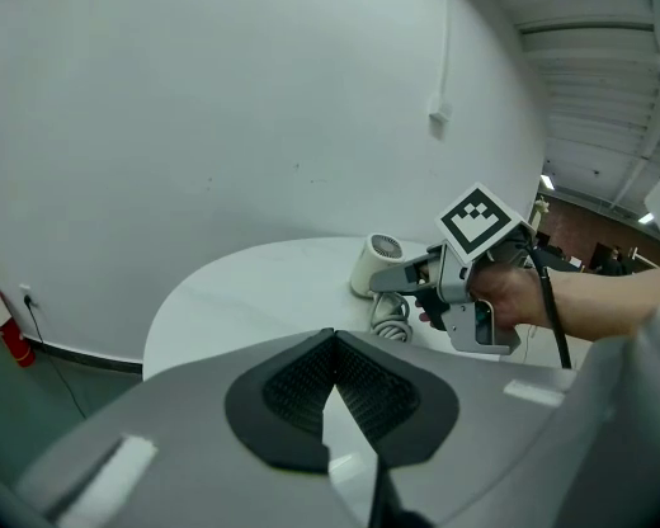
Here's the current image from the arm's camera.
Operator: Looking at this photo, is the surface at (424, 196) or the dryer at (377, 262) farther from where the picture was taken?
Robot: surface at (424, 196)
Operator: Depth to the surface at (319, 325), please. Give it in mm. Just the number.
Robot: 300
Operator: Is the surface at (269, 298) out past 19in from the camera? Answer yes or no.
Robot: no
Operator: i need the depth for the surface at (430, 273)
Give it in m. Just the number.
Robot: 0.202
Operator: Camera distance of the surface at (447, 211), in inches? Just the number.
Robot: 7.1
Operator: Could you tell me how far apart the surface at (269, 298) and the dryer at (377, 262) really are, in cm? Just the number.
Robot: 19.6
